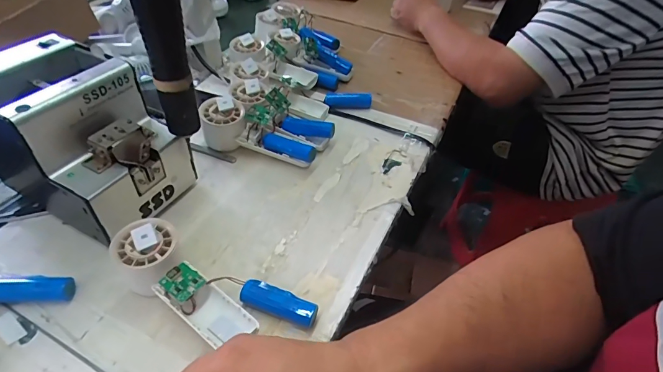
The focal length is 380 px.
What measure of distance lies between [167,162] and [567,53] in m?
0.583

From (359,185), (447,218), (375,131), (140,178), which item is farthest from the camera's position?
(447,218)

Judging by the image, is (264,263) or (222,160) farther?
(222,160)

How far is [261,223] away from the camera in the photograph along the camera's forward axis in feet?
1.434

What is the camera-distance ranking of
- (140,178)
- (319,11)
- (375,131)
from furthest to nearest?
(319,11) → (375,131) → (140,178)

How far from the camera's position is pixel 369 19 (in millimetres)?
833

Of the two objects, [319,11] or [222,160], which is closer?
[222,160]

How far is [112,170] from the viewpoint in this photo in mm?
374

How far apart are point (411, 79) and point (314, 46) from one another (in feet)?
0.601

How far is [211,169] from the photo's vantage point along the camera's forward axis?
50.2 cm

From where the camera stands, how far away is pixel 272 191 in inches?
18.39

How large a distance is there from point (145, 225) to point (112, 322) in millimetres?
92

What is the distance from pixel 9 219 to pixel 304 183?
13.01 inches

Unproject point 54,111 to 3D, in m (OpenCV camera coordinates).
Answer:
(-0.249, -0.067, 0.345)

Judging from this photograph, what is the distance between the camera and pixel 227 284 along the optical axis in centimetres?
36.7

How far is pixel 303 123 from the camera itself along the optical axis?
533 mm

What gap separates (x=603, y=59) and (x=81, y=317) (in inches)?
29.82

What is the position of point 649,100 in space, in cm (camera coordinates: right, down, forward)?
(55.6, -15.1, 67.0)

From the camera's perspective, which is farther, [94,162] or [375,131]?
[375,131]

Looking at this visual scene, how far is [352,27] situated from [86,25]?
1.718 ft

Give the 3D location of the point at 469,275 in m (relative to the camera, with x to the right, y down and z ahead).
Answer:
(0.106, 0.069, 0.294)

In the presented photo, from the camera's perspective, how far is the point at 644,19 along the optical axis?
56.1 cm

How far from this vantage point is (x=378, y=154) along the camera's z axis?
531 millimetres
